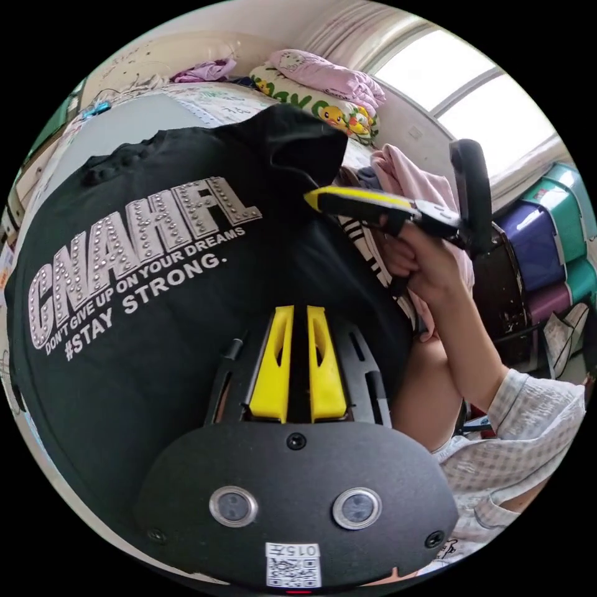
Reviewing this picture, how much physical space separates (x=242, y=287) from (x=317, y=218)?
0.610 feet

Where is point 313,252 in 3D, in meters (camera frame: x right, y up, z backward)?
(0.019, 0.076, -0.252)

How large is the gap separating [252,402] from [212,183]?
29.5cm

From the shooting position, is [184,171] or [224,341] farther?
[184,171]

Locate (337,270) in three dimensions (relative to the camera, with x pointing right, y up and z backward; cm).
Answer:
(5.7, 5.0, -26.2)

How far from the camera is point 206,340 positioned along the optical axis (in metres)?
0.153

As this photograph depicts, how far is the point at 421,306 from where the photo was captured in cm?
30.8

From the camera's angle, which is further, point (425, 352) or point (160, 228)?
point (425, 352)

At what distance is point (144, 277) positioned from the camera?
0.460 feet

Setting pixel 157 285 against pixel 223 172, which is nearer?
pixel 157 285

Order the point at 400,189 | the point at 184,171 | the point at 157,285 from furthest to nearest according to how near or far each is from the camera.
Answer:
the point at 400,189 → the point at 184,171 → the point at 157,285

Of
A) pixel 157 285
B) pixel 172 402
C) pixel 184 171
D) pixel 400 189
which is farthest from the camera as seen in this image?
pixel 400 189

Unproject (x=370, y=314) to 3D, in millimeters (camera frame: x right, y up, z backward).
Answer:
(112, -19, -268)

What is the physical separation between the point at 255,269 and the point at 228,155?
0.259m

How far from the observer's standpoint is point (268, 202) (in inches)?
9.72

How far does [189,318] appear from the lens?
152 millimetres

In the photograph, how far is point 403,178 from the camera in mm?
259

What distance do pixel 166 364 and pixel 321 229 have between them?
0.282m

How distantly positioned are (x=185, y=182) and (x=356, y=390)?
0.326 metres

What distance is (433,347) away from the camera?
0.310 m

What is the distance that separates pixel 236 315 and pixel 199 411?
0.337ft

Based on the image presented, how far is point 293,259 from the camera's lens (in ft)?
0.757

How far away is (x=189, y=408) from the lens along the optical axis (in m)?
0.124
